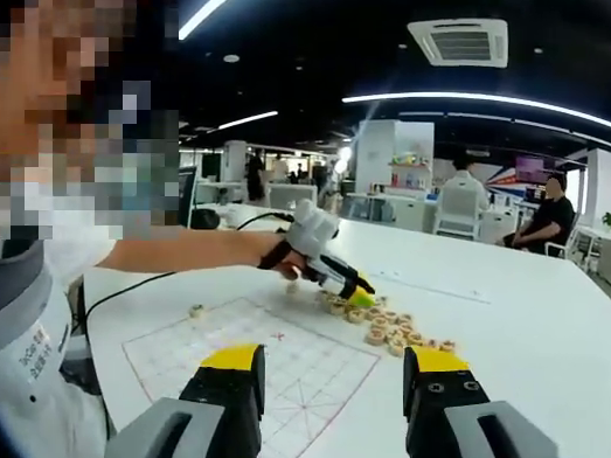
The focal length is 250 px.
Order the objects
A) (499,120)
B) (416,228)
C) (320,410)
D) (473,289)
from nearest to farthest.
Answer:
(320,410) < (473,289) < (416,228) < (499,120)

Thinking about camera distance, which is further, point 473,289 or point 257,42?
point 257,42

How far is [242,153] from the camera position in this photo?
528.4 centimetres

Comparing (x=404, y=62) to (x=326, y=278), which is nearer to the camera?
(x=326, y=278)

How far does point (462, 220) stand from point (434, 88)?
2.294m

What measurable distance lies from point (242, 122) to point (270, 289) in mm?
5555

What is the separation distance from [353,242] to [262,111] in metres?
5.030

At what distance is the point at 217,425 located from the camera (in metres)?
0.050

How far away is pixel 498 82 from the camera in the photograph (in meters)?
2.153

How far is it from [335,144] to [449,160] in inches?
102.33

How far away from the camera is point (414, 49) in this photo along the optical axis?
6.855ft

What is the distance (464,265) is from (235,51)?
11.208ft

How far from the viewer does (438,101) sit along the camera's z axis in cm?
373.0

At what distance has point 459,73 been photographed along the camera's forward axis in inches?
91.74

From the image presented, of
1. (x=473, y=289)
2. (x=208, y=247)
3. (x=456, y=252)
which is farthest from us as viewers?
(x=456, y=252)

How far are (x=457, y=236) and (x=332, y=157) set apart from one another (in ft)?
11.948

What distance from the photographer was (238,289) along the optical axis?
483mm

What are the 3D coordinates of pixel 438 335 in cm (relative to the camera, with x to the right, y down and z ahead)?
(20.3, 16.8, 31.5)

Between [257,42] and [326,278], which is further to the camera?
[257,42]

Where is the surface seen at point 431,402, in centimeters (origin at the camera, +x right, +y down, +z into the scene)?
(3.9, 5.7, 5.7)

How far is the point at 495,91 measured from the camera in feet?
7.948

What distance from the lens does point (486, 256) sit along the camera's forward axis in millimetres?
682

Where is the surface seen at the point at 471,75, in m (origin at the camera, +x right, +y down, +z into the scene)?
(2.159, -2.125, 2.267)
